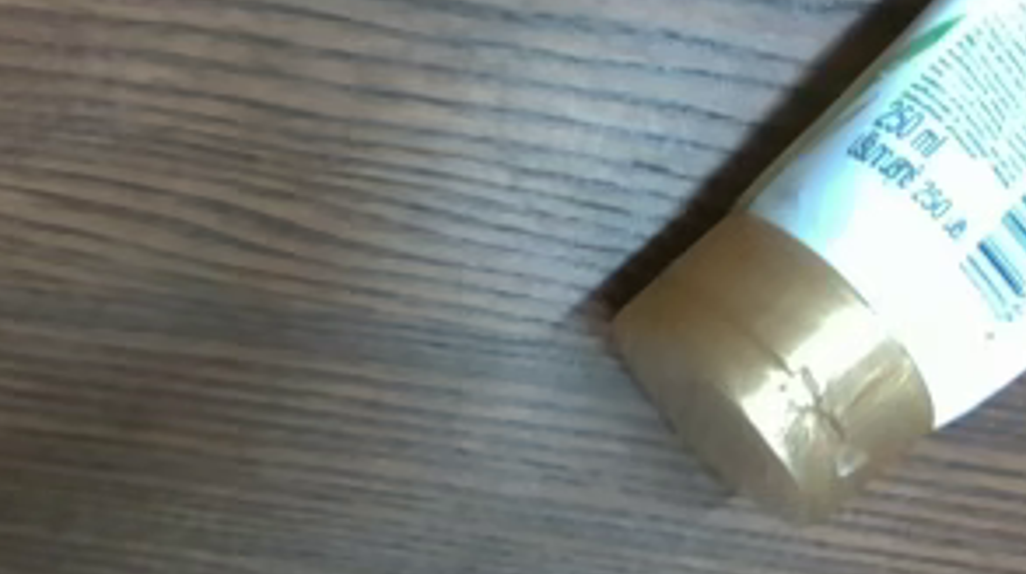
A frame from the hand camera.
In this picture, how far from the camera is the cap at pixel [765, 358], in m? 0.168 metres
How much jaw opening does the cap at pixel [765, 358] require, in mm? 46 millimetres
